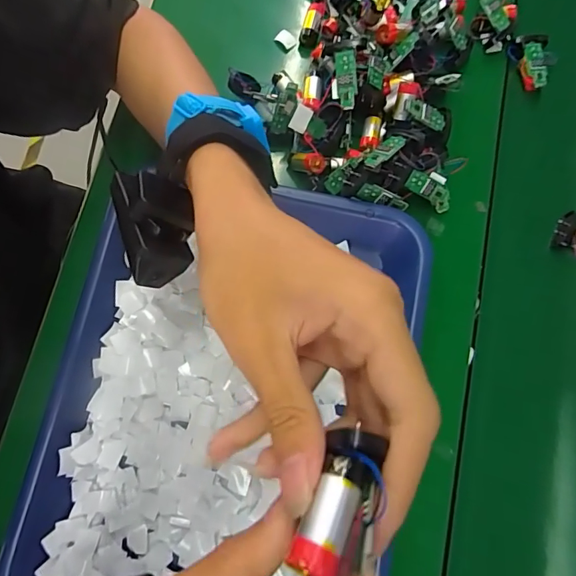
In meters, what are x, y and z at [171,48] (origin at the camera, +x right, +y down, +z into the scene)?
(-0.082, -0.167, 0.304)

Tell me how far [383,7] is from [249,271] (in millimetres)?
294

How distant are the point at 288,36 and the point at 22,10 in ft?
0.804

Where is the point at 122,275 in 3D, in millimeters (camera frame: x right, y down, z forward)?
(-131, -10, 344)

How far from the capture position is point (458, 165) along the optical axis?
36.8 centimetres

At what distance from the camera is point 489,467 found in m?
0.564

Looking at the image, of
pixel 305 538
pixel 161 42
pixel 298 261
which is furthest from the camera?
pixel 161 42

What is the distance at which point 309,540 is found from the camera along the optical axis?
13.4 cm

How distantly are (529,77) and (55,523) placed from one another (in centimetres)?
53.2

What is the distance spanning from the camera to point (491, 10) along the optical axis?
410 millimetres

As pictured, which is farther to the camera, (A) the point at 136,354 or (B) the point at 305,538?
(A) the point at 136,354

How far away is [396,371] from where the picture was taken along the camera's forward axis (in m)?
0.149

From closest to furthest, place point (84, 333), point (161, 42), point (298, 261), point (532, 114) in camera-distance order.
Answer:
point (298, 261), point (161, 42), point (84, 333), point (532, 114)

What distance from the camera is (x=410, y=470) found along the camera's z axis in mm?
147

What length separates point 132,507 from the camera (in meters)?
0.327

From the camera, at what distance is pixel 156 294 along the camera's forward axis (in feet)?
1.144

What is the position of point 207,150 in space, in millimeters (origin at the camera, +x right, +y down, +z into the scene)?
(-40, -67, 215)

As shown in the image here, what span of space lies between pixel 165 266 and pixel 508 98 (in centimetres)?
38.1

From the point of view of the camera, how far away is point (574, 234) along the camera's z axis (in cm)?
37.9

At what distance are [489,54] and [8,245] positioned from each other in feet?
1.490

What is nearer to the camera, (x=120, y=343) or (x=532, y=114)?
(x=120, y=343)

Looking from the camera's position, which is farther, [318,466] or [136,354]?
[136,354]

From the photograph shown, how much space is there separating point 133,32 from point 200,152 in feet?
0.506
